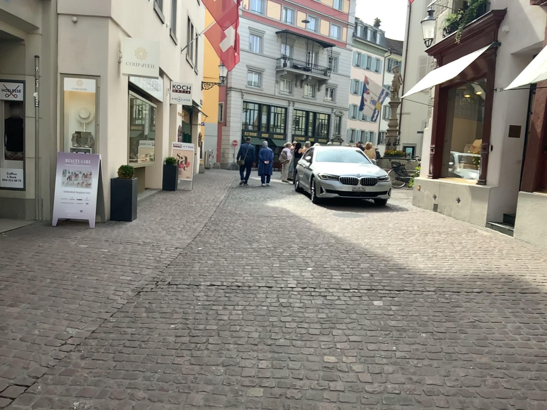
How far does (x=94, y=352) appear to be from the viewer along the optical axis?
3.01 metres

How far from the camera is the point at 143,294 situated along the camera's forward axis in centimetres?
414

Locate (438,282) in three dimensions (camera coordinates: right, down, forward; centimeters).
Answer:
(168, 76, 456)

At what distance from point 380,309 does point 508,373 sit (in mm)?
1160

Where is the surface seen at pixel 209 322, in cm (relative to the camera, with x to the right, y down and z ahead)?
(-46, 90, 352)

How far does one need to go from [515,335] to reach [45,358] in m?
3.21

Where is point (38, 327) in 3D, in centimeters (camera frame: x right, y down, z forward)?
(-169, 89, 337)

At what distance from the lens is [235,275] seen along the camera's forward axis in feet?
15.6

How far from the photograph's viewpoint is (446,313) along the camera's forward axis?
3676mm

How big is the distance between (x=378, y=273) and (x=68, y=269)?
10.7ft

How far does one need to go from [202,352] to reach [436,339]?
161cm

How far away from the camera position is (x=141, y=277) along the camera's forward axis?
15.2 feet

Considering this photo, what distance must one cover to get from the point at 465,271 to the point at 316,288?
1.82 meters

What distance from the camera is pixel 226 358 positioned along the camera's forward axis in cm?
293

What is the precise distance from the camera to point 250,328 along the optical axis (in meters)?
3.39

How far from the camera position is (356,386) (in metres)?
2.60

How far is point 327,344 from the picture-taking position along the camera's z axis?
3143 mm
